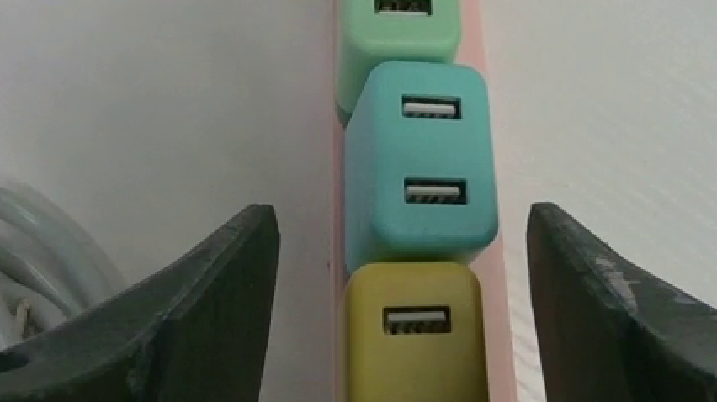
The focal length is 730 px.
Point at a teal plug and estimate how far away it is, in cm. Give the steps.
Location: (423, 209)
Edges: (415, 62), (422, 258)
Apparent span = √((422 − 415)² + (258 − 62)²) = 196 px
Actual span ≈ 4.1 cm
Depth = focal length × actual span / apparent span = 730 × 4.1 / 196 = 15.3 cm
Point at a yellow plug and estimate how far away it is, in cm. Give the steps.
Location: (418, 386)
Edges: (347, 381), (485, 372)
Apparent span = √((485 − 347)² + (381 − 372)²) = 138 px
Actual span ≈ 2.4 cm
Depth = focal length × actual span / apparent span = 730 × 2.4 / 138 = 12.7 cm
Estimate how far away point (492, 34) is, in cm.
24.4
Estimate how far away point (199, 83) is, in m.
0.223
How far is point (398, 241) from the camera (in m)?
0.140
